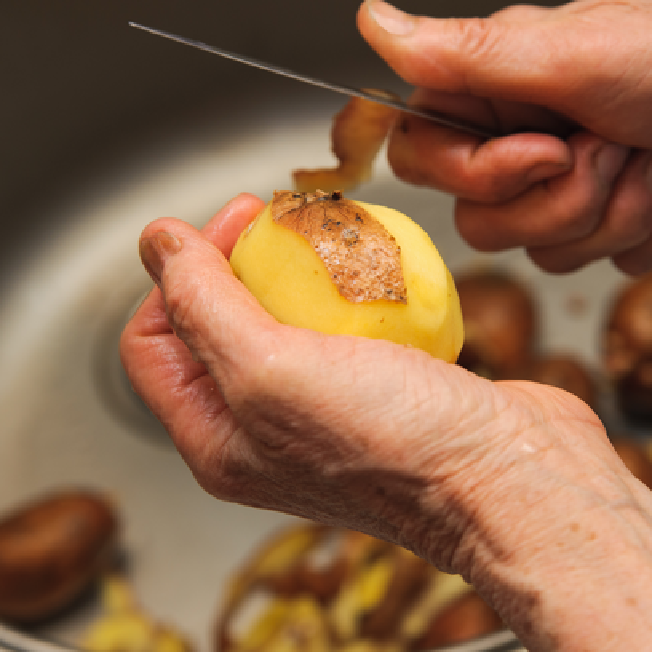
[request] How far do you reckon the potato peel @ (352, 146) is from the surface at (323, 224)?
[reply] 3.1 inches
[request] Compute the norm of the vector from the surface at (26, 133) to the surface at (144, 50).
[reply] 2.6 inches
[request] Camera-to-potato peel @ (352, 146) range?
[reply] 11.9 inches
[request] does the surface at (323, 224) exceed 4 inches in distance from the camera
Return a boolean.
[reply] True
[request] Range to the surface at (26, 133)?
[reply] 18.2 inches
